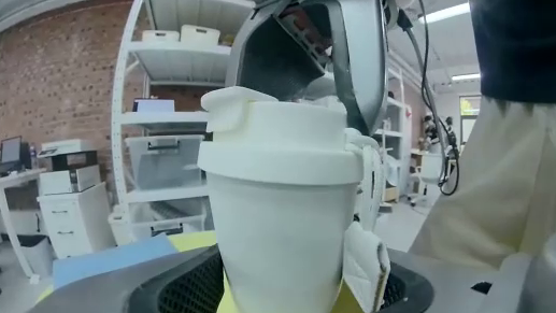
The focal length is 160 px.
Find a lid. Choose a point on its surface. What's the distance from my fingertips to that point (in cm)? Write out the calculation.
Where the fingertips would meet: at (292, 240), depth ≈ 11.0 cm
Lid: at (266, 140), depth ≈ 6.9 cm
Ahead = object depth - fingertip depth = 6.9 - 11.0 = -4.1 cm
Right of the fingertips ≈ -1.4 cm
Down from the fingertips ≈ -6.4 cm
Total distance = √(ahead² + right² + down²) = √((-4.1)² + (-1.4)² + (-6.4)²) = 7.7 cm
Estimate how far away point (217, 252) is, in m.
0.097
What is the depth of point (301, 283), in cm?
8.3
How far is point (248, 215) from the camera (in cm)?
7.5
